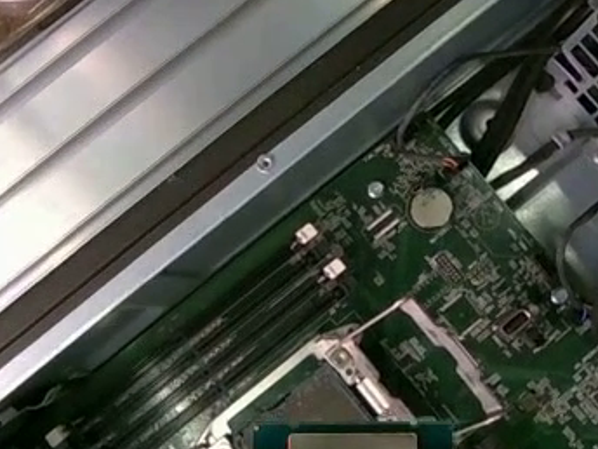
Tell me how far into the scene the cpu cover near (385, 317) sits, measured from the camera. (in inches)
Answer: Somewhere near 12.9 inches.
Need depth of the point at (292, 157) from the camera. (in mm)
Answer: 186 millimeters.
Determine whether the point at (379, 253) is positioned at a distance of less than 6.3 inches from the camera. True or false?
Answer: False.
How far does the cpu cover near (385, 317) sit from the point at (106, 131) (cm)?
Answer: ~17.5 centimeters
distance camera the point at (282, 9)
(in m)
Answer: Roughly 0.368 meters.
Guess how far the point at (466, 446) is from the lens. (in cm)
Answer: Maybe 31.6 centimeters.
